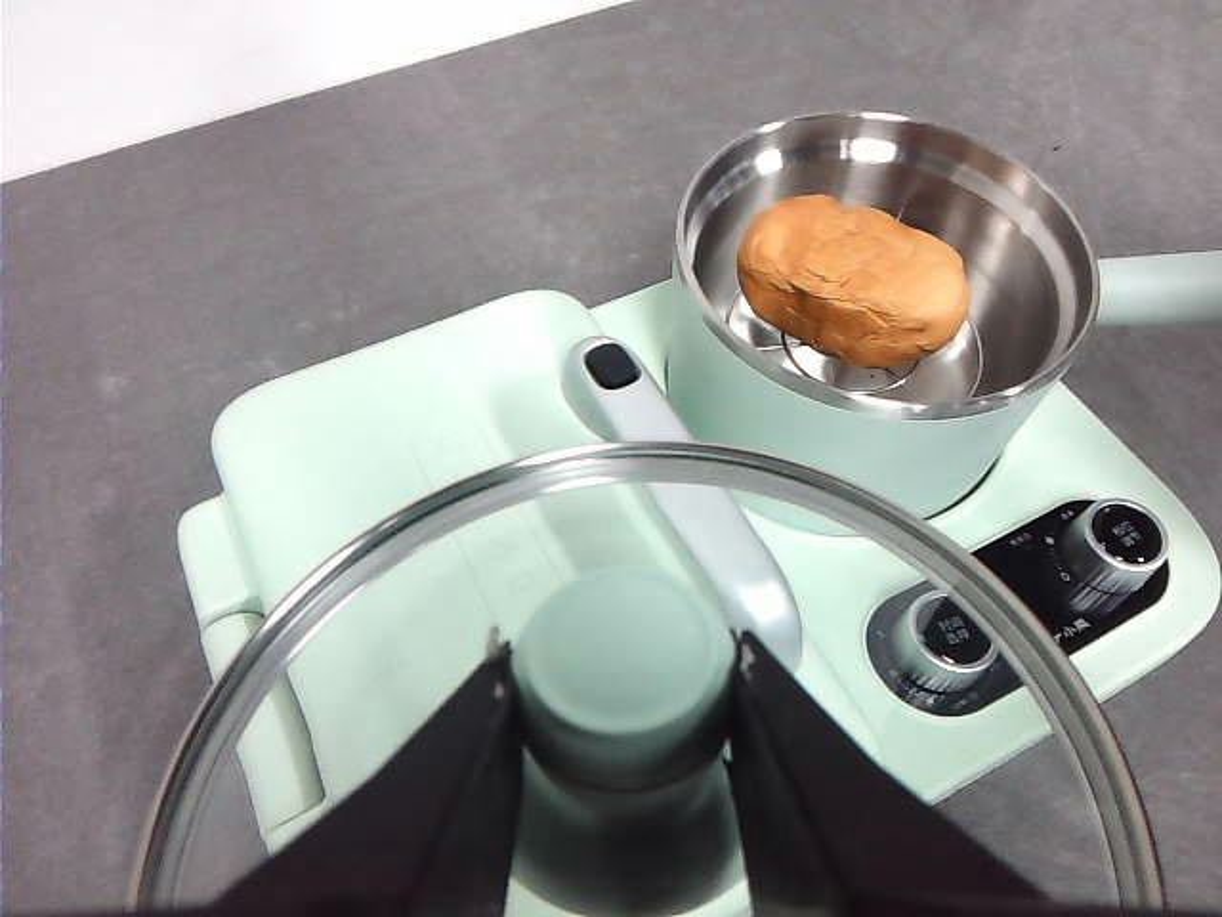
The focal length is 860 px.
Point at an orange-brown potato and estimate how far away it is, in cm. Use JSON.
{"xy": [850, 279], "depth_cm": 33.0}
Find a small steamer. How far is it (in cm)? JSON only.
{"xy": [898, 381], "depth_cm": 36.6}
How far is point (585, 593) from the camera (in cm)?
11.6
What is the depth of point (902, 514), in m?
0.176
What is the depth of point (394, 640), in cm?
29.4
